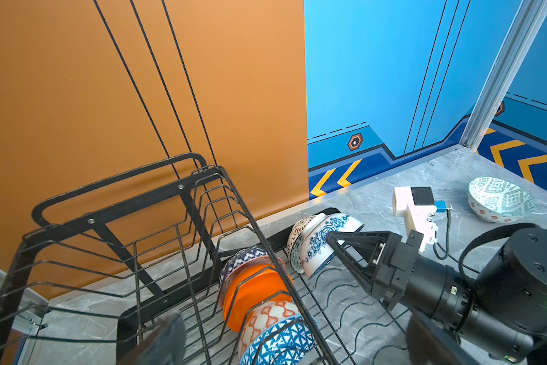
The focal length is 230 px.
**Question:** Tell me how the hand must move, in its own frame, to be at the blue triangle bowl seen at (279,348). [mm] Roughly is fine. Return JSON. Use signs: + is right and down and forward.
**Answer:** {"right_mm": -24, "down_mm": 254, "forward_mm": 147}

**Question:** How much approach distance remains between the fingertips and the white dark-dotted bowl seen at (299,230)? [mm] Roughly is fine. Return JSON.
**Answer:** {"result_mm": 265}

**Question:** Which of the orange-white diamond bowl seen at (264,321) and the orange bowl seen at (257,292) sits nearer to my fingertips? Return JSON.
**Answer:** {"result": "orange-white diamond bowl"}

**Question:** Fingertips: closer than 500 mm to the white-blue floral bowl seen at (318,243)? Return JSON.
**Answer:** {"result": true}

